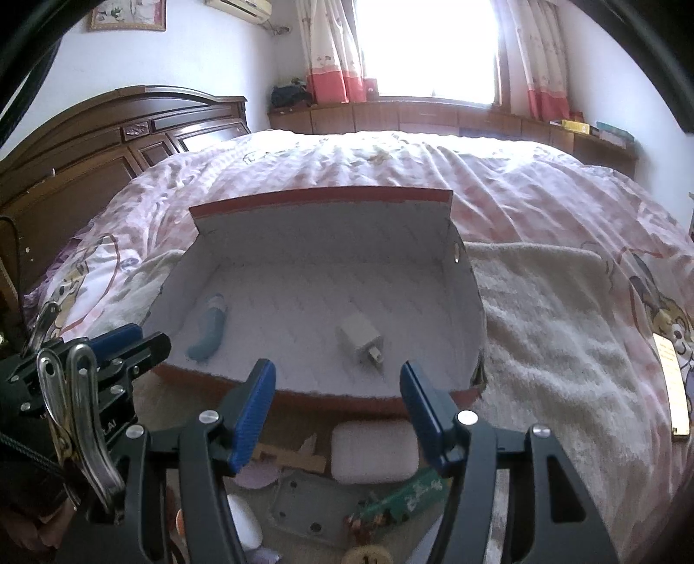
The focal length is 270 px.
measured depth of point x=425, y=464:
0.14 m
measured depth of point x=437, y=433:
0.07 m
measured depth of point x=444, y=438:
0.07 m
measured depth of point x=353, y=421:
0.16 m
